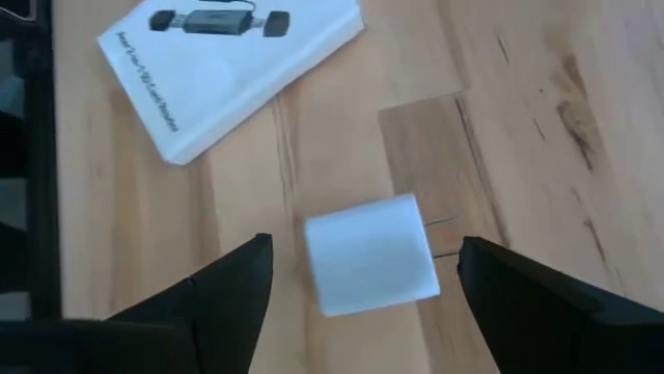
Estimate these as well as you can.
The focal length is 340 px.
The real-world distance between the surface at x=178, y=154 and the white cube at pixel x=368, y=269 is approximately 0.106 metres.
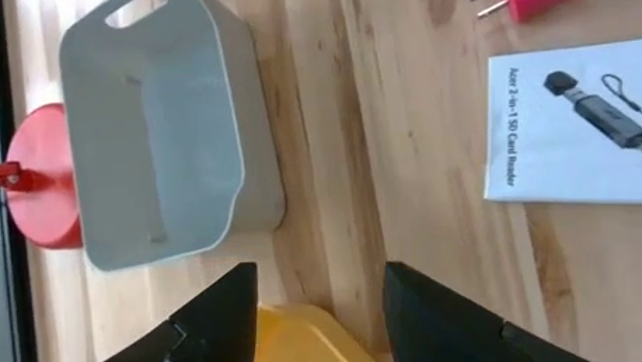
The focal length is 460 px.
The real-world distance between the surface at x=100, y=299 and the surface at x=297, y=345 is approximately 0.224 metres.
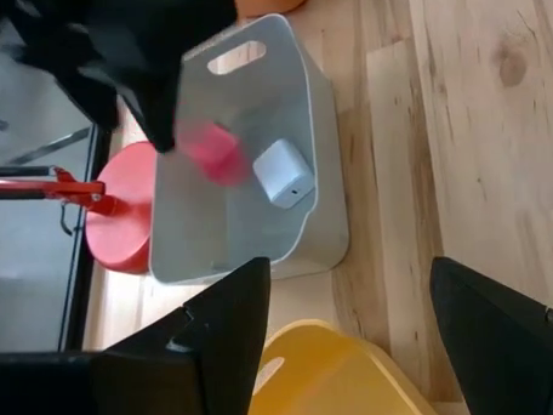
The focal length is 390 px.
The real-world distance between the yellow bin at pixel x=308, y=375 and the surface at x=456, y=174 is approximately 0.178 metres.
